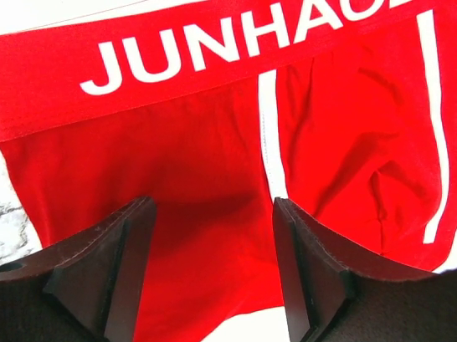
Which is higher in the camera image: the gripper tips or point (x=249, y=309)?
The gripper tips are higher in the camera image.

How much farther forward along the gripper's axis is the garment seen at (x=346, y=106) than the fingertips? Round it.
Looks like 2 inches.

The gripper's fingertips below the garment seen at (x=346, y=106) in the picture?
Yes.

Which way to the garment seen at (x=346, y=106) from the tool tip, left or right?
Confirmed: right.

